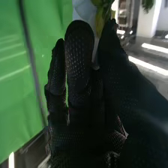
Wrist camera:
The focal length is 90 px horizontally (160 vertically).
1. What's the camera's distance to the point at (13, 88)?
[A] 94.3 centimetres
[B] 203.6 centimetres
[A] 94.3 centimetres
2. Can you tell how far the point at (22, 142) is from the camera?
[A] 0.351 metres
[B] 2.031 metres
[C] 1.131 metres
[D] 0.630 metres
[C] 1.131 metres
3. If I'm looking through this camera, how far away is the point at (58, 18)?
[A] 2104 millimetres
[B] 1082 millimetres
[B] 1082 millimetres
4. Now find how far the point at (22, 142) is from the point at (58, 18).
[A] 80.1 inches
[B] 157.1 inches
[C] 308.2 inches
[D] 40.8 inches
[D] 40.8 inches
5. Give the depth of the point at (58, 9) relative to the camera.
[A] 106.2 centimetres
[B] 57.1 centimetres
[A] 106.2 centimetres
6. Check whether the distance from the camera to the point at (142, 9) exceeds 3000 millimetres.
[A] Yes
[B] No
[A] Yes
